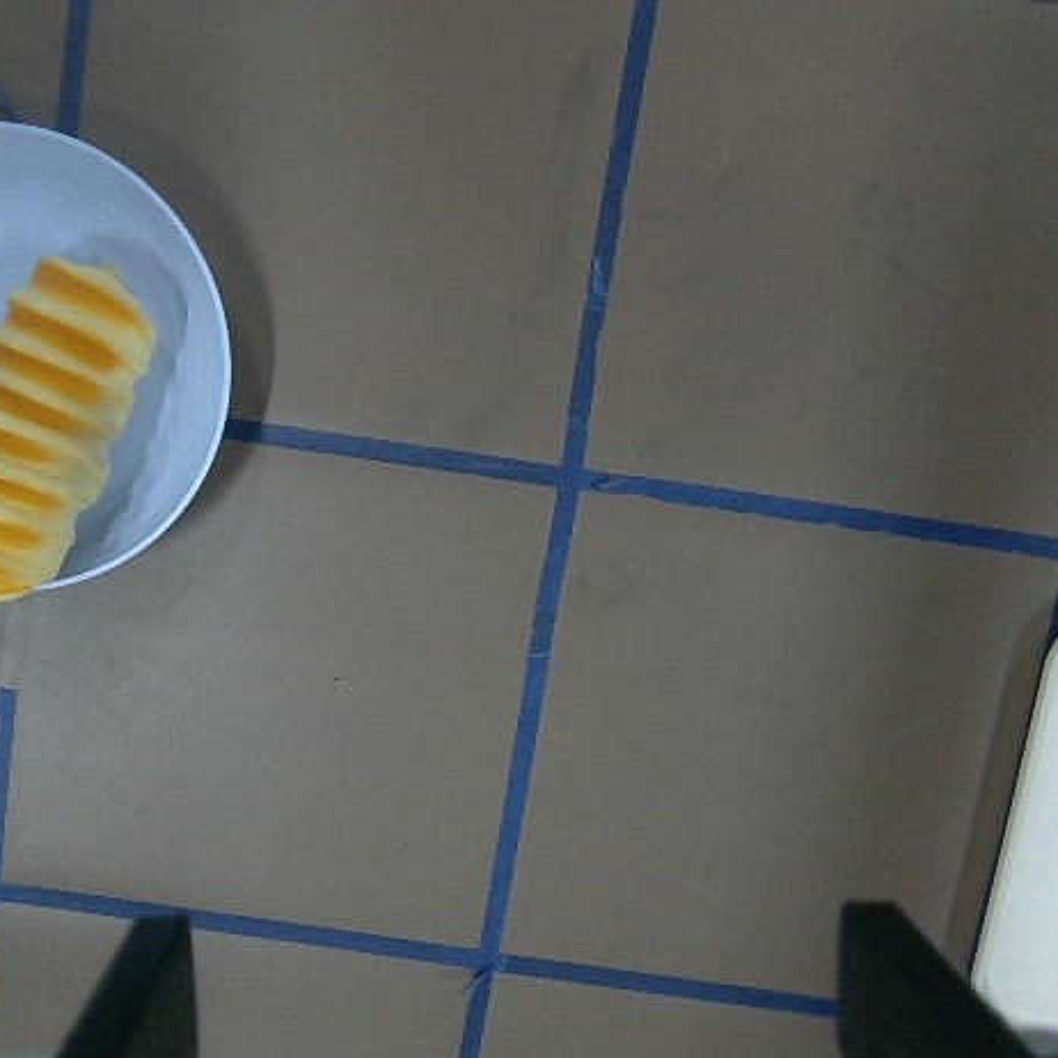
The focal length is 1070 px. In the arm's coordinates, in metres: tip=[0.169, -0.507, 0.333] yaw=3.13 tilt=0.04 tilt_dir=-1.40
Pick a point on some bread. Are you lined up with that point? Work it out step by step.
Bread: pixel (35, 431)
Spot straight below the gripper: (464, 619)
Error right in the image ≈ -0.175 m
Error up in the image ≈ 0.089 m
Image right, in the arm's axes = (cos(yaw), sin(yaw)) = (cos(3.13), sin(3.13)) = (-1.000, 0.012)
Image up, in the arm's axes = (-sin(yaw), cos(yaw)) = (-0.012, -1.000)
Move = error right · image right + error up · image up = -0.175 · (-1.000, 0.012) + 0.089 · (-0.012, -1.000) = (0.174, -0.091) m
Goal = tip + move = (0.169, -0.507) + (0.174, -0.091) = (0.343, -0.598) m
Length of the move = √(0.174² + (-0.091)²) = 0.196 m
Lined up (within 0.02 m)? 0.196 ≥ 0.02, so no
